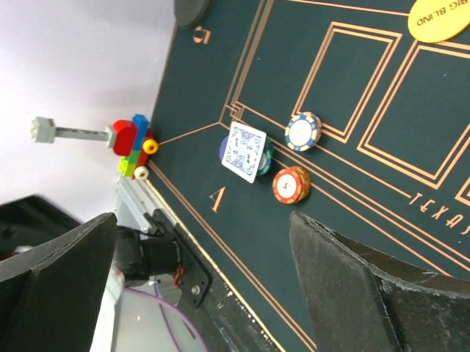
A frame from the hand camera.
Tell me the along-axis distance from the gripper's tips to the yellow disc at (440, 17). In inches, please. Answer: Approximately 7.4 in.
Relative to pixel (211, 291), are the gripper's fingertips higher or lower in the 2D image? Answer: In the 2D image, the gripper's fingertips appear higher than pixel (211, 291).
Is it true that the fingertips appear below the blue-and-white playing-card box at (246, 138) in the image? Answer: Yes.
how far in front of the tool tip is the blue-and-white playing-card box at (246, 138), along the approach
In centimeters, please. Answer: Estimated 24.3 cm.
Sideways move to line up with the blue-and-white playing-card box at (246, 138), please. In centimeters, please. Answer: 5.9 cm right, approximately.
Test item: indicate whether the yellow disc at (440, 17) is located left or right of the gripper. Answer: Should be right.
